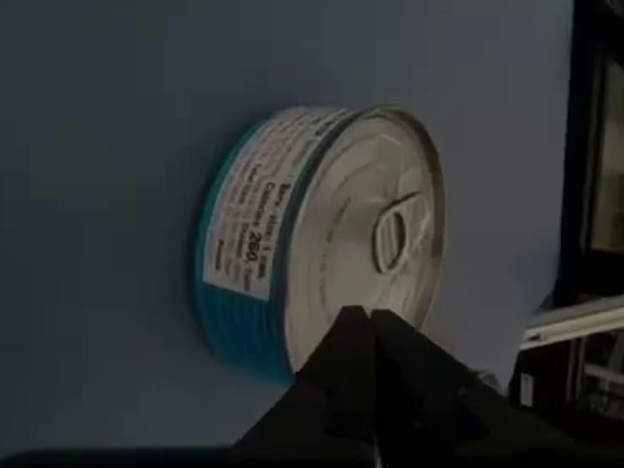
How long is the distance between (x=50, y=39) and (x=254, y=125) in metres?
0.059

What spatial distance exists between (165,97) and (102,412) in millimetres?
78

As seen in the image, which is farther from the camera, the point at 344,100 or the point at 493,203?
the point at 493,203

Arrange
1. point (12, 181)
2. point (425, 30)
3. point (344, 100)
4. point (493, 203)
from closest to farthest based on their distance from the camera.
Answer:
point (12, 181) → point (344, 100) → point (425, 30) → point (493, 203)

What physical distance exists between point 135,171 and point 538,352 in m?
0.520

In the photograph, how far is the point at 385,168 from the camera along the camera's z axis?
0.509 ft

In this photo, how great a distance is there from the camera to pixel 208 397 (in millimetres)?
156

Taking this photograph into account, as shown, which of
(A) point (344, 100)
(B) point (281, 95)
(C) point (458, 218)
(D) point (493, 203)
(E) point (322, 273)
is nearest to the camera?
(E) point (322, 273)

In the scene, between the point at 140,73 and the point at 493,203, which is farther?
the point at 493,203

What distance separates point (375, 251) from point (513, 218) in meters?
0.253

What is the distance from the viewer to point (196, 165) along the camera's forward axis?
139 mm

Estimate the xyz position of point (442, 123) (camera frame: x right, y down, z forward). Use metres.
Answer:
(0.062, -0.053, 0.255)

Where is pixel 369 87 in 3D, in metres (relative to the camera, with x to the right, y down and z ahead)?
(0.021, -0.054, 0.199)

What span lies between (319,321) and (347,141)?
0.154 feet

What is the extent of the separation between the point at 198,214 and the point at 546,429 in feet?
0.336

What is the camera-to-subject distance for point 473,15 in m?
0.264

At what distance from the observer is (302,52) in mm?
166

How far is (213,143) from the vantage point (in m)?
0.143

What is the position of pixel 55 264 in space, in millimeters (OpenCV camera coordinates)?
(-55, 7, 115)

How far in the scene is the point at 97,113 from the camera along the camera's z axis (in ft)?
0.383

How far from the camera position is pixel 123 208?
0.411 ft

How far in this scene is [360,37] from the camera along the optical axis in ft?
0.623

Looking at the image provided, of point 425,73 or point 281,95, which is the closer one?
point 281,95
